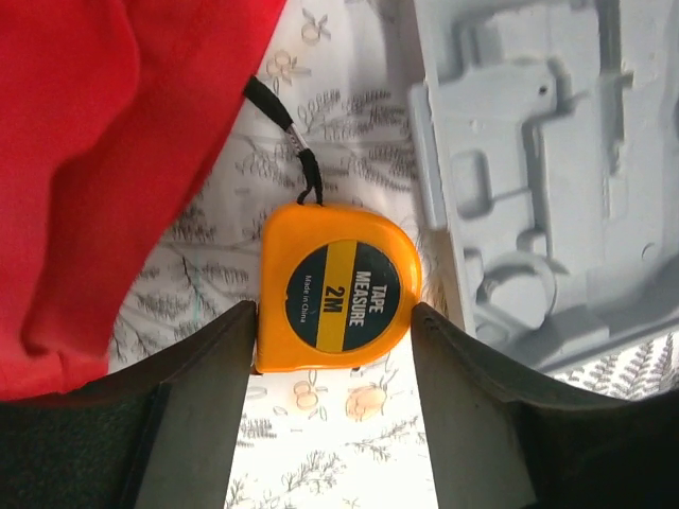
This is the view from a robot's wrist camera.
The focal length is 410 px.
[request] I want to know how far the spot at 111,138 is from the camera.
a. 59 millimetres b. 18 millimetres c. 33 millimetres d. 106 millimetres
[reply] d
[request] Say which is nearer to the lens: the spot at 112,258 or the spot at 427,240.
a. the spot at 427,240 b. the spot at 112,258
[reply] b
[request] 140 millimetres — is the spot at 87,259 closer than that to the camera?
a. No b. Yes
[reply] b
